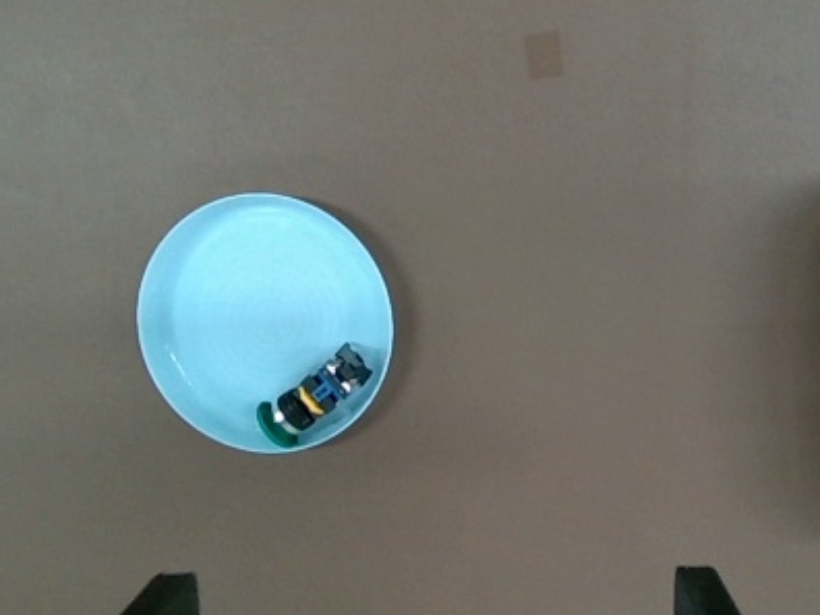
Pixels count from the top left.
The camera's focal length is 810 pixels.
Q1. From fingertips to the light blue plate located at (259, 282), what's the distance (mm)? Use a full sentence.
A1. The distance separating the light blue plate located at (259, 282) from the fingertips is 446 millimeters.

